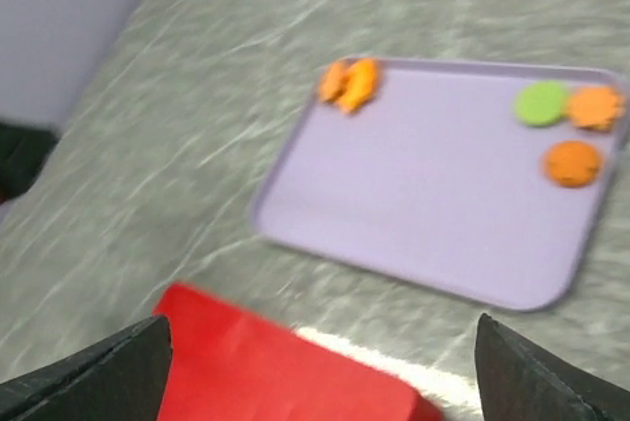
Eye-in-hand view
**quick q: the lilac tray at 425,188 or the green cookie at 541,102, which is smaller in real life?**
green cookie

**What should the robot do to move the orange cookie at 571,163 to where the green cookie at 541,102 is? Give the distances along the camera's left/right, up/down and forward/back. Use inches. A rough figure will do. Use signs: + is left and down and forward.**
0, -2, 1

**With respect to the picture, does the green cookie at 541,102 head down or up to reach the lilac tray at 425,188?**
down

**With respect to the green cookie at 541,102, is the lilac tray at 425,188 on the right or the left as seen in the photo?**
left

